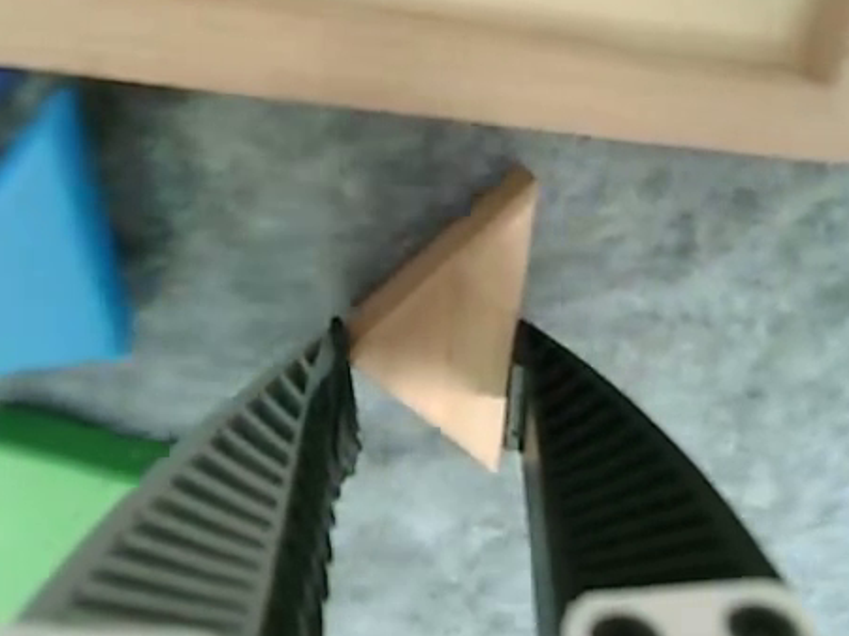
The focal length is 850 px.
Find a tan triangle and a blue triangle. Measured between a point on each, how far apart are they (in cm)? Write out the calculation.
Tan triangle: pixel (435, 332), depth: about 11.1 cm
Blue triangle: pixel (16, 292), depth: about 9.3 cm
Gap in the image plane: about 4.5 cm
Depth gap = 11.1 - 9.3 = 1.8 cm
Straight-line distance = sqrt(gap in the image plane^2 + depth gap^2) = sqrt(4.5^2 + 1.8^2) = 4.8 cm
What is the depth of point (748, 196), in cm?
12.0
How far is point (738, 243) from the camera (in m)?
0.123
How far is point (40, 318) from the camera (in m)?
0.095
